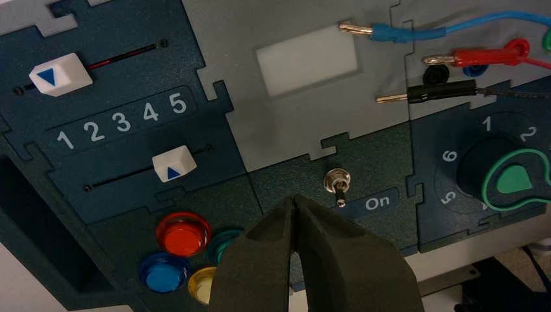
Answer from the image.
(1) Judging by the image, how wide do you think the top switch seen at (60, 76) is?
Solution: 0.5 in
